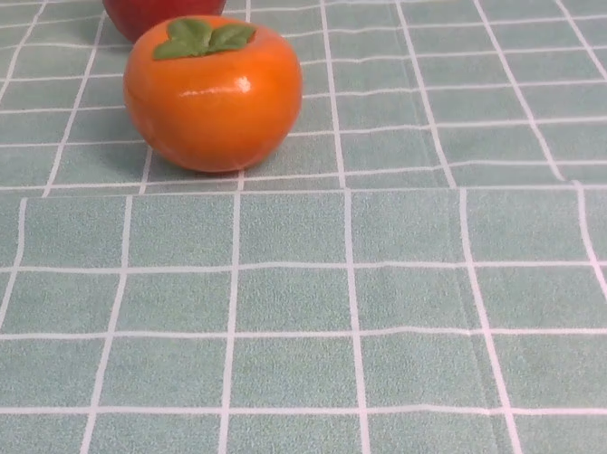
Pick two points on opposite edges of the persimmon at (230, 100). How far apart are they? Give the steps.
Physical size ≈ 8.3 cm
Endpoints: (130, 53), (291, 129)
Apparent size = √((291 − 130)² + (129 − 53)²) = 178 px
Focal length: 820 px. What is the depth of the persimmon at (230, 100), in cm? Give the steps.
Depth = focal length × physical size ÷ apparent size = 820 × 8.3 ÷ 178 = 38.2 cm
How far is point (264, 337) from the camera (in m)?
0.314
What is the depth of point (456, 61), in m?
0.464
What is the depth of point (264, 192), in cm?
37.1
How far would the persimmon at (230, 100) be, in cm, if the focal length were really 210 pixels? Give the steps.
Depth = focal length × physical size ÷ apparent size = 210 × 8.3 ÷ 178 = 9.8 cm
